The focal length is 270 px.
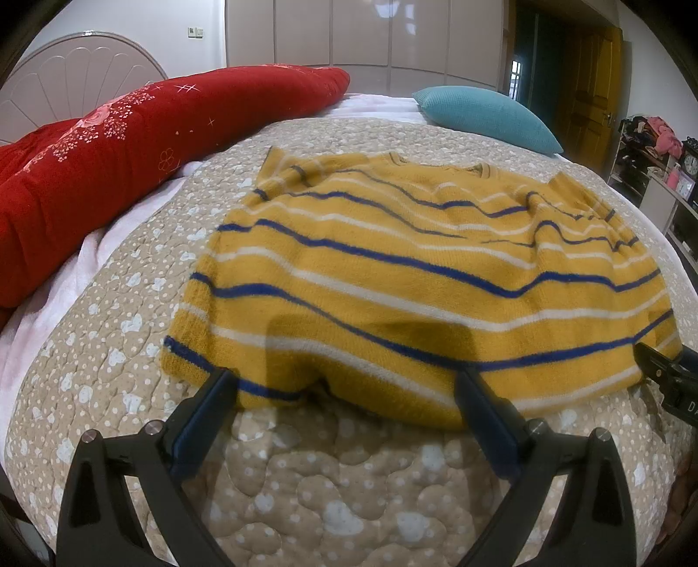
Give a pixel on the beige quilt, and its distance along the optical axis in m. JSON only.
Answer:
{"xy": [340, 493], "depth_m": 0.077}

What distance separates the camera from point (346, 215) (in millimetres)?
151

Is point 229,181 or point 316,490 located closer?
point 316,490

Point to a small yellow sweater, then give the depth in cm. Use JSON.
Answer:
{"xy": [414, 270], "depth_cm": 12.5}

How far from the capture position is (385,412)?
0.315 feet

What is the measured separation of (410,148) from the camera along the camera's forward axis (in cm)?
35.5

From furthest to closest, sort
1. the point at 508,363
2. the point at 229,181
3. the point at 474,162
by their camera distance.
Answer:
1. the point at 474,162
2. the point at 229,181
3. the point at 508,363

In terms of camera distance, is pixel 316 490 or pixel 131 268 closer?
pixel 316 490

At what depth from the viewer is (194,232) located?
19.3 centimetres

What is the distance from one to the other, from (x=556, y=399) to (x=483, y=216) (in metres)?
0.131

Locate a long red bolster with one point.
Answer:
(109, 161)

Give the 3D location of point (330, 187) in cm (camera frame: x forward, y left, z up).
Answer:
(17.3, 1.0, 7.1)

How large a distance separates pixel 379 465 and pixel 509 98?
886mm

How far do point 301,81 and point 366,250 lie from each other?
616 millimetres

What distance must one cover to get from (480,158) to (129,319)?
1.584 ft

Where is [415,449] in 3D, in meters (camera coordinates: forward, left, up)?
(0.090, -0.027, -0.061)

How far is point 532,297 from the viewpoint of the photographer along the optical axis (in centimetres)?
11.3

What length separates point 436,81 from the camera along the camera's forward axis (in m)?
1.393

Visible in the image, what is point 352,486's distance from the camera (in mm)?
78

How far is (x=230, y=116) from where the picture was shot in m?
0.340
